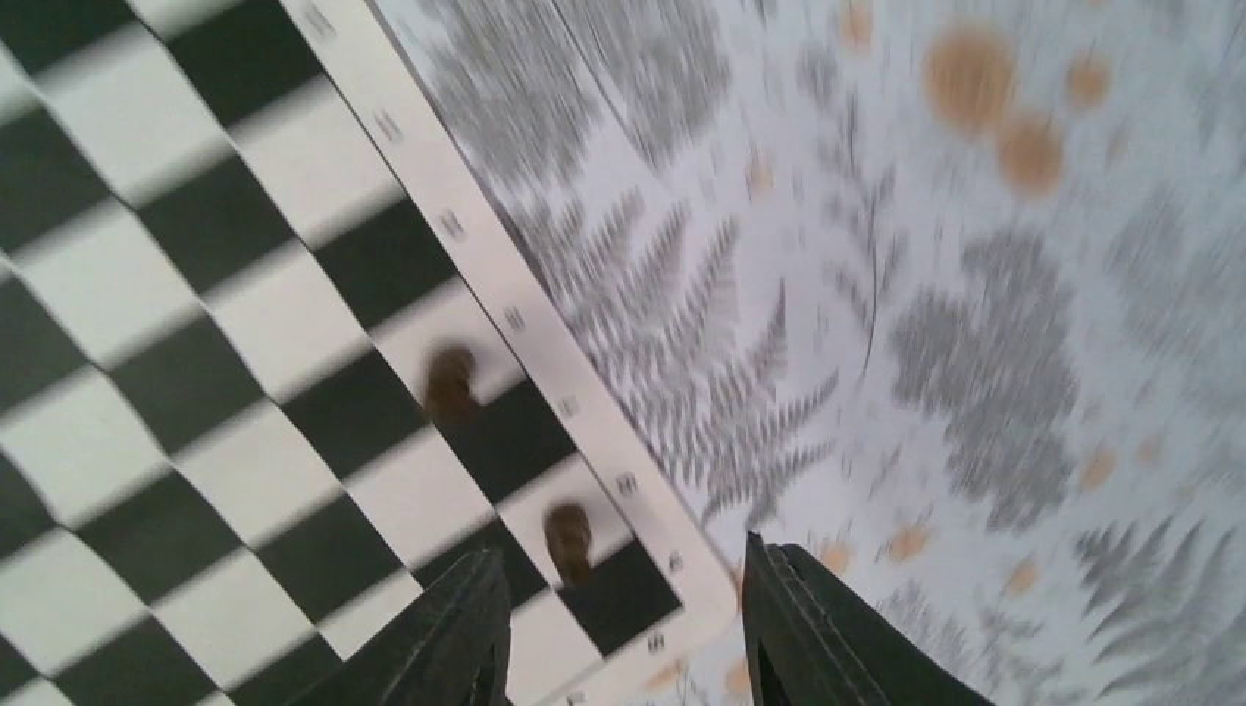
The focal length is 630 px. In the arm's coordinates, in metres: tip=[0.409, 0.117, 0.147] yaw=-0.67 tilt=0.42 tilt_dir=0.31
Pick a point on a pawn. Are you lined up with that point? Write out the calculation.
Pawn: at (569, 533)
Where the gripper would land: (551, 419)
Gap right in the image ≈ 0.005 m
Gap up in the image ≈ -0.042 m
Image right, in the arm's axes = (cos(yaw), sin(yaw)) = (cos(-0.67), sin(-0.67)) = (0.784, -0.621)
Image up, in the arm's axes = (-sin(yaw), cos(yaw)) = (0.621, 0.784)
Move = gap right × image right + gap up × image up = 0.005 × (0.784, -0.621) + (-0.042) × (0.621, 0.784) = (-0.022, -0.036) m
Target = tip + move = (0.409, 0.117) + (-0.022, -0.036) = (0.387, 0.081) m
Distance to move = √((-0.022)² + (-0.036)²) = 0.042 m
Lined up (within 0.02 m)? 0.042 ≥ 0.02, so no
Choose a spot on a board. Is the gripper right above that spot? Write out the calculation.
Board: at (257, 246)
Where the gripper would land: (551, 419)
Gap right in the image ≈ -0.093 m
Gap up in the image ≈ 0.061 m
Image right, in the arm's axes = (cos(yaw), sin(yaw)) = (cos(-0.67), sin(-0.67)) = (0.784, -0.621)
Image up, in the arm's axes = (-sin(yaw), cos(yaw)) = (0.621, 0.784)
Move = gap right × image right + gap up × image up = -0.093 × (0.784, -0.621) + 0.061 × (0.621, 0.784) = (-0.035, 0.106) m
Target = tip + move = (0.409, 0.117) + (-0.035, 0.106) = (0.374, 0.223) m
Distance to move = √((-0.035)² + 0.106²) = 0.112 m
Lined up (within 0.02 m)? 0.112 ≥ 0.02, so no
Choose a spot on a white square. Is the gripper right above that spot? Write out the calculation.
White square: at (80, 441)
Where the gripper would land: (551, 419)
Gap right in the image ≈ -0.150 m
Gap up in the image ≈ 0.000 m
Image right, in the arm's axes = (cos(yaw), sin(yaw)) = (cos(-0.67), sin(-0.67)) = (0.784, -0.621)
Image up, in the arm's axes = (-sin(yaw), cos(yaw)) = (0.621, 0.784)
Move = gap right × image right + gap up × image up = -0.150 × (0.784, -0.621) + 0.000 × (0.621, 0.784) = (-0.118, 0.093) m
Target = tip + move = (0.409, 0.117) + (-0.118, 0.093) = (0.291, 0.210) m
Distance to move = √((-0.118)² + 0.093²) = 0.150 m
Lined up (within 0.02 m)? 0.150 ≥ 0.02, so no
